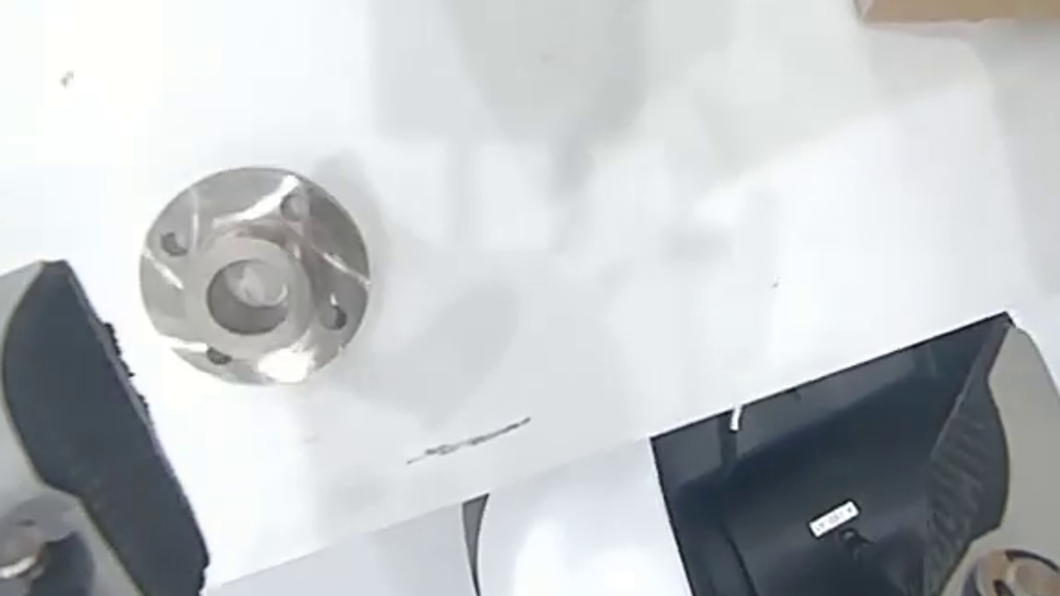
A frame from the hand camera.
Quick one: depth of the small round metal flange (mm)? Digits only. 218
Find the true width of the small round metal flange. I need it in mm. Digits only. 57
